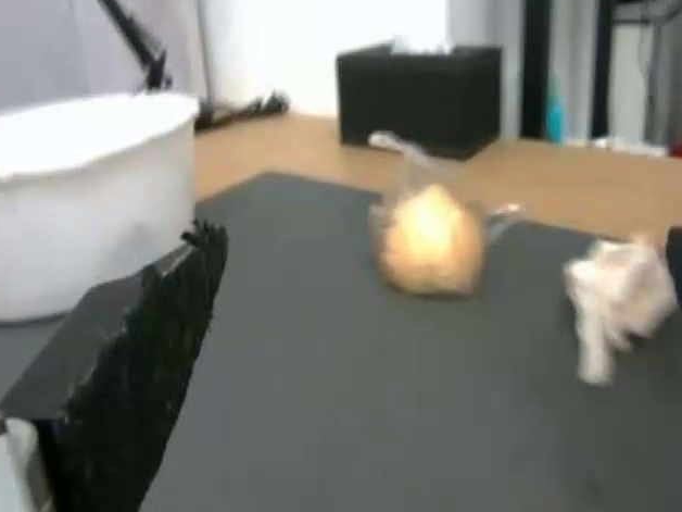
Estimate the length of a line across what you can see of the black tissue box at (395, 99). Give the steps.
Actual size: about 22.3 cm
Edge pixels: (339, 98), (499, 103)
Apparent size = sqrt((499 - 339)^2 + (103 - 98)^2) = 160 px
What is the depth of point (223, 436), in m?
0.29
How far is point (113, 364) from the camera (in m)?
0.08
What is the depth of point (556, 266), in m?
0.42
